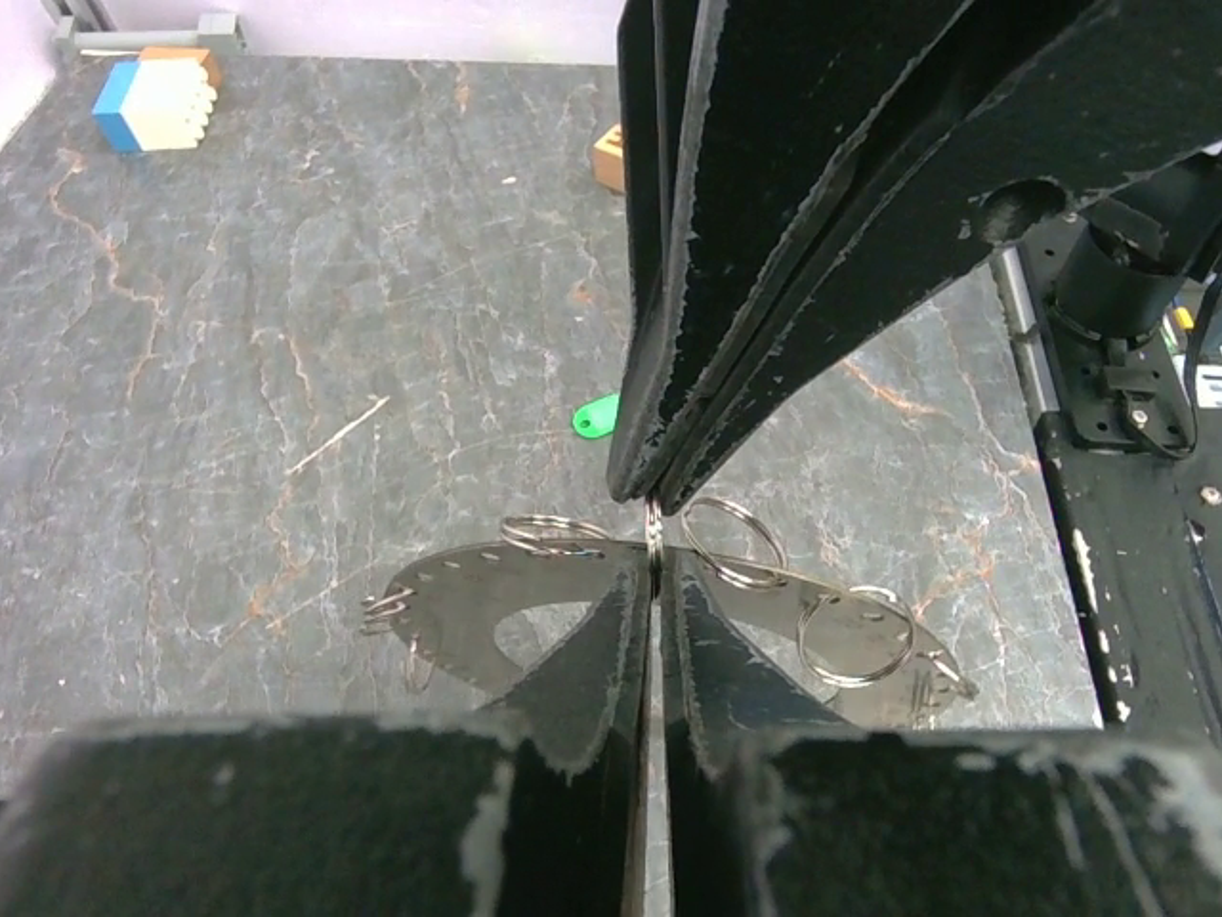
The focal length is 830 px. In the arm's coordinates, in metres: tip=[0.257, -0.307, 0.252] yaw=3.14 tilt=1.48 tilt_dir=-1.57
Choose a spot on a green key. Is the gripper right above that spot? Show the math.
Green key: pixel (589, 425)
Where the gripper would land: (654, 564)
Gap right in the picture ≈ -0.046 m
Gap up in the picture ≈ 0.209 m
Picture right, in the arm's axes = (cos(yaw), sin(yaw)) = (cos(3.14), sin(3.14)) = (-1.000, 0.002)
Picture up, in the arm's axes = (-sin(yaw), cos(yaw)) = (-0.002, -1.000)
Move = gap right · picture right + gap up · picture up = -0.046 · (-1.000, 0.002) + 0.209 · (-0.002, -1.000) = (0.046, -0.209) m
Target = tip + move = (0.257, -0.307) + (0.046, -0.209) = (0.303, -0.516) m
Length of the move = √(0.046² + (-0.209)²) = 0.214 m
Lined up (within 0.02 m)? 0.214 ≥ 0.02, so no
